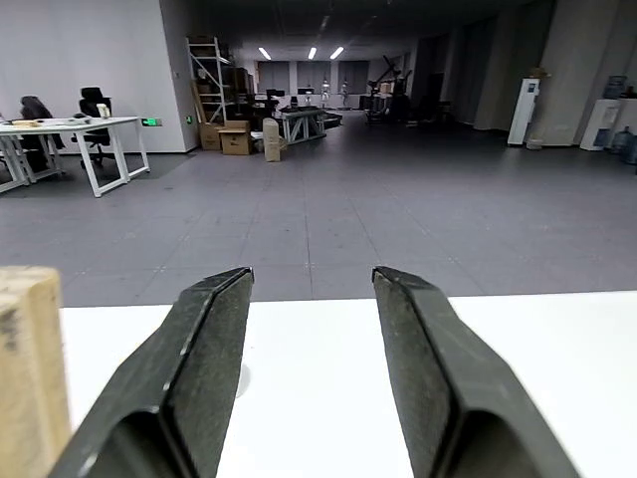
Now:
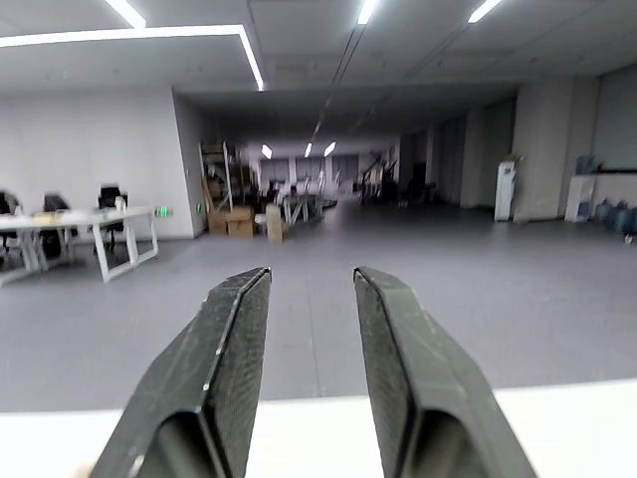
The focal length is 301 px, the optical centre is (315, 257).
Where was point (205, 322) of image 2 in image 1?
on the gripper
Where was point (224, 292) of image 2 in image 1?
on the gripper
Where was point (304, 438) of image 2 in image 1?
[299, 333]
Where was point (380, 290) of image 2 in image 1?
on the gripper
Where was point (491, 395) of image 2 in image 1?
on the gripper
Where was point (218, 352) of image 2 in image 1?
on the gripper
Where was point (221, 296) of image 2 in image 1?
on the gripper
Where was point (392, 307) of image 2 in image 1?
on the gripper
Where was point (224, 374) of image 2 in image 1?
on the gripper
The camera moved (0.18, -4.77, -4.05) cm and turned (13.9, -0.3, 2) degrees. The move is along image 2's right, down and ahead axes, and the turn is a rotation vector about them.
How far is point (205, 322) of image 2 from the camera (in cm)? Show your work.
Match in image 1: it moves with the camera, so can't triangulate
Depth ~ 6.8 cm
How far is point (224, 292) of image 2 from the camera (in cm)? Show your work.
Match in image 1: it moves with the camera, so can't triangulate
Depth ~ 7.7 cm
